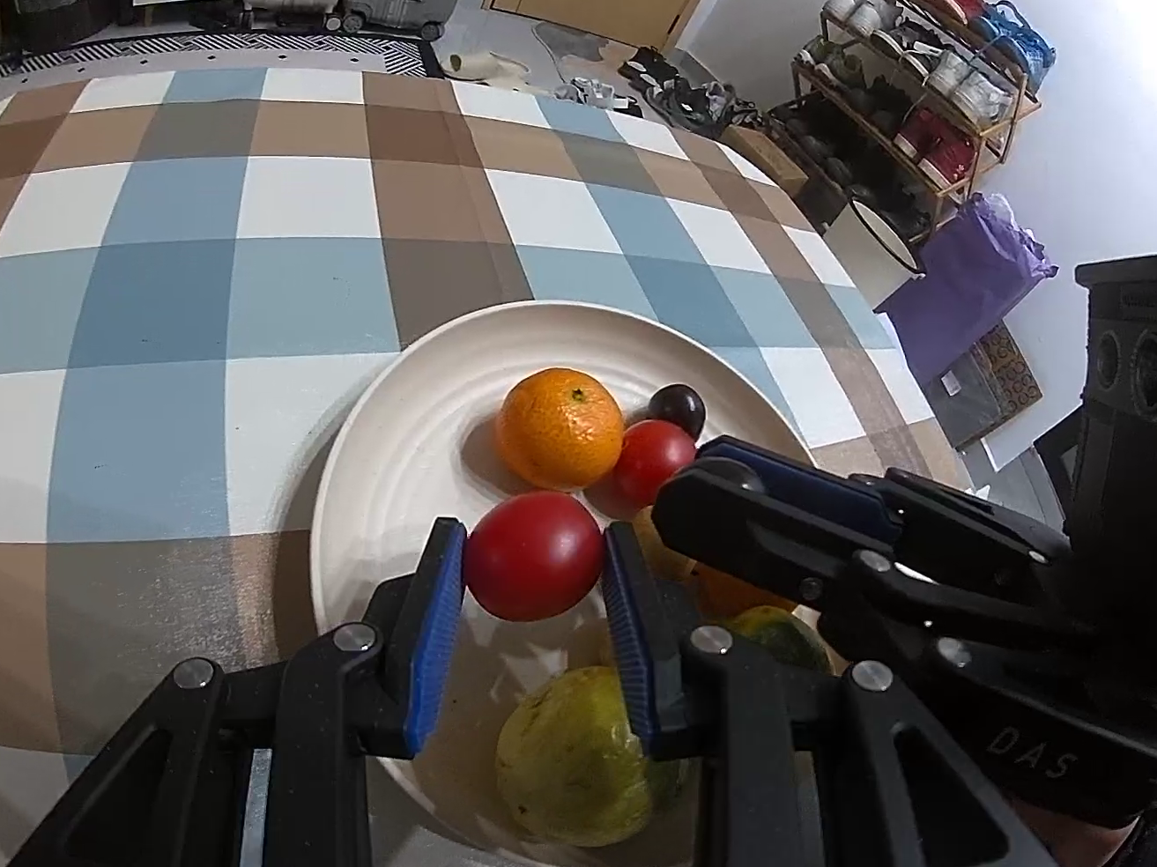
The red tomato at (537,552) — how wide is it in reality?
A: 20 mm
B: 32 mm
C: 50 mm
B
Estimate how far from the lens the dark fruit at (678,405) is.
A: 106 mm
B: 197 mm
B
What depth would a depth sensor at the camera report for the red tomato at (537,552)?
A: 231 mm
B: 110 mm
B
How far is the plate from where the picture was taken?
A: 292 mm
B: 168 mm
B
